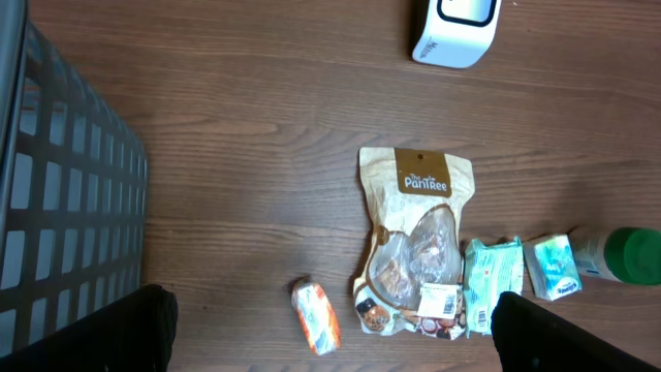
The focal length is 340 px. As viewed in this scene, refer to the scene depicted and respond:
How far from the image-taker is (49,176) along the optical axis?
174 millimetres

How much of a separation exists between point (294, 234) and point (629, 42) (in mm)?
583

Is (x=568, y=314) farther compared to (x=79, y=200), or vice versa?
(x=568, y=314)

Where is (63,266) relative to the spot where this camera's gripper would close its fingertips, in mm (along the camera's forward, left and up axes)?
(97, 155, -12)

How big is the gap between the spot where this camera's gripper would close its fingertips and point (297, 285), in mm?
289

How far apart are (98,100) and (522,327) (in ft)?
0.931

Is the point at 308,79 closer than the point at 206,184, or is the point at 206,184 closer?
the point at 206,184

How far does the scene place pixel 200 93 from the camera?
0.408 metres

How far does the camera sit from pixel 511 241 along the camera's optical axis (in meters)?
0.446

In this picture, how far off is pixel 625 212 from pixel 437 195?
0.309 meters

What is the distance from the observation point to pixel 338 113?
1.412 ft

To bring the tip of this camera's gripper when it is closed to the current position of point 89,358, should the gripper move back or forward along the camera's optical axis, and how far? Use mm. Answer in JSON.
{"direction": "back", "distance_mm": 30}

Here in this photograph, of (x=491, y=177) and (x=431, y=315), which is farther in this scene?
(x=491, y=177)

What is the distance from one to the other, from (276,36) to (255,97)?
0.086m

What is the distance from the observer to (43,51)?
0.168m

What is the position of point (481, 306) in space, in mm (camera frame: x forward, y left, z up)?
(410, -184, -147)

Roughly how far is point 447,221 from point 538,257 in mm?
132

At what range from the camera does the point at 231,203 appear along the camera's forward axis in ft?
1.310

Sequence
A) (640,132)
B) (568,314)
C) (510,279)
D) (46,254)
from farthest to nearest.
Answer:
(640,132), (568,314), (510,279), (46,254)

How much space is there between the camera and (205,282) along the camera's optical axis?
38.5 cm

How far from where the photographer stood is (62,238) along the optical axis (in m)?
0.190

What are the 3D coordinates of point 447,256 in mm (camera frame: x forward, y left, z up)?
(400, -139, -84)

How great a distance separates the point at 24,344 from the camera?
0.159 meters

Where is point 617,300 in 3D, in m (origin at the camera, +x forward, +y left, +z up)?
(0.460, -0.396, -0.157)

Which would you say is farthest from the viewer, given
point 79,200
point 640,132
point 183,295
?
point 640,132

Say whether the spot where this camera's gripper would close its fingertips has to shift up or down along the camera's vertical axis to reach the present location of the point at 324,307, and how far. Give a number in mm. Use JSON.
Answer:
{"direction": "down", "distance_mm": 95}

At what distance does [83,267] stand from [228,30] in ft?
1.064
